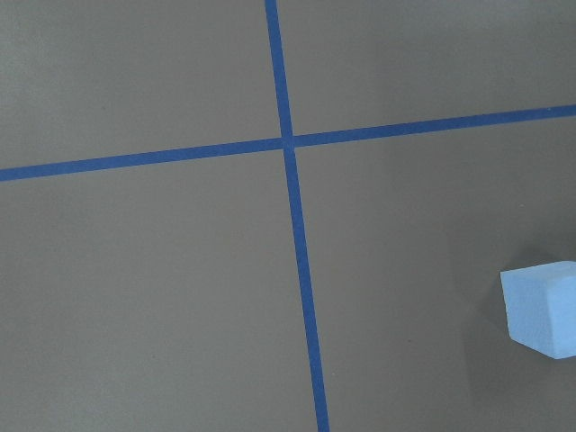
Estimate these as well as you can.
depth to point x=300, y=323	364 millimeters
estimated depth of point x=20, y=239	354 millimeters
point x=202, y=140 ↔ point x=20, y=239 distance	176 millimeters
lens-to-point x=400, y=255 distance	369 millimeters
point x=202, y=140 z distance from camera	362 millimeters
